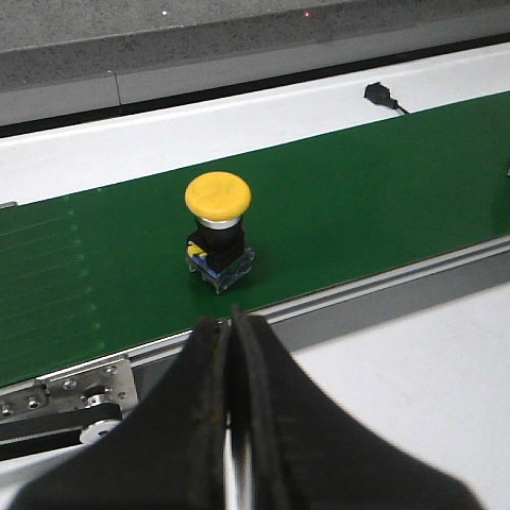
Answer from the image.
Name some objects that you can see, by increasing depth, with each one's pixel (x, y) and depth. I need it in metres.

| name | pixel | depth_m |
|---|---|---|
| yellow and black cylinder | [218, 201] | 0.287 |
| black cable connector | [377, 94] | 0.590 |

